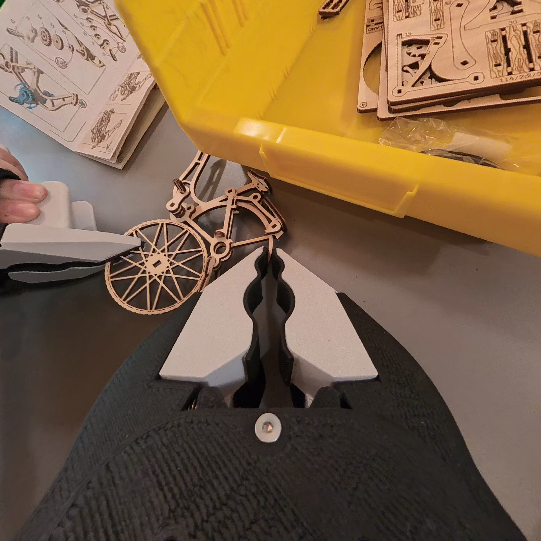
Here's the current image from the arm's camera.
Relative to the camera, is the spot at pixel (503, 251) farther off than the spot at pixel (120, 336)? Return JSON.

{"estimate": false}

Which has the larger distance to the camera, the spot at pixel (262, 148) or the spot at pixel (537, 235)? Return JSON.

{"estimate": "spot at pixel (262, 148)"}

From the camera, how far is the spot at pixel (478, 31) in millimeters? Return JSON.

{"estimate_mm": 133}

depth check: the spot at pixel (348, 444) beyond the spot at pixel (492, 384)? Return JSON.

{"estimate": false}

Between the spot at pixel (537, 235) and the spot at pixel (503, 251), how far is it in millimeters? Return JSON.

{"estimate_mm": 43}

